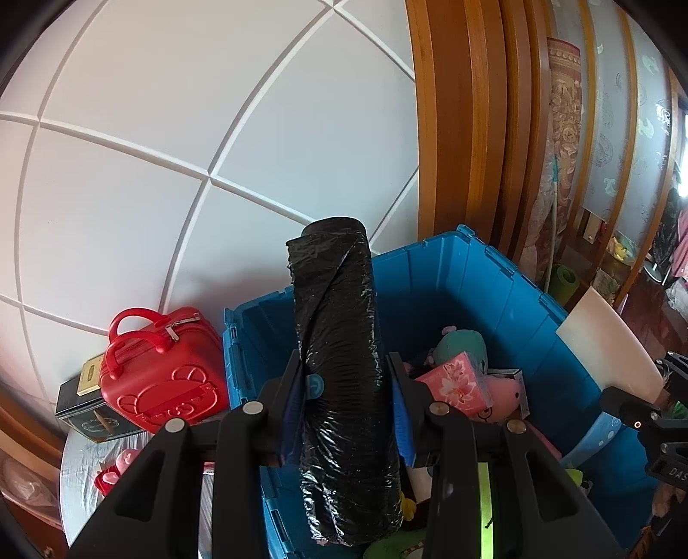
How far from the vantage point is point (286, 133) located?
42.0cm

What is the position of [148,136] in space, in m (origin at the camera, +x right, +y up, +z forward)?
(-0.328, 0.259, 0.296)

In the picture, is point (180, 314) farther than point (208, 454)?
Yes

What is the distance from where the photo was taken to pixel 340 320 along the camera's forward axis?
0.333ft

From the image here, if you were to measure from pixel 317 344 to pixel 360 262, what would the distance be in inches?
1.62

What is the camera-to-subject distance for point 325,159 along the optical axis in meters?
0.49

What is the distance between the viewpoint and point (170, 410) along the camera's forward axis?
16.63 inches

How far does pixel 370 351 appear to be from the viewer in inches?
3.89

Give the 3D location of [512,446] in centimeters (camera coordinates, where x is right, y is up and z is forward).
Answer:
(4.7, -4.3, 5.2)

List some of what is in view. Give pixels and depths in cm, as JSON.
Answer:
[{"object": "glossy black roll", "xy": [344, 379], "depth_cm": 9.4}, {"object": "blue bin", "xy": [464, 275], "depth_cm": 42.6}]

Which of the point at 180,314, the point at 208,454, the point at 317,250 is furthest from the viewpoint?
the point at 180,314

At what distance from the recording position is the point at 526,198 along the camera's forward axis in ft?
2.13

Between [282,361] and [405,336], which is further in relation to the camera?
[405,336]

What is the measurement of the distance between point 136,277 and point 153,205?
0.16 meters

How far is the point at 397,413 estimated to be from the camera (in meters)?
0.08

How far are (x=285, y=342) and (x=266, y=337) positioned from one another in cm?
3.5

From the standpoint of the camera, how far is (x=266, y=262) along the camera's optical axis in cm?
56.5

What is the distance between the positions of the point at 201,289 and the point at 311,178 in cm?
33.4
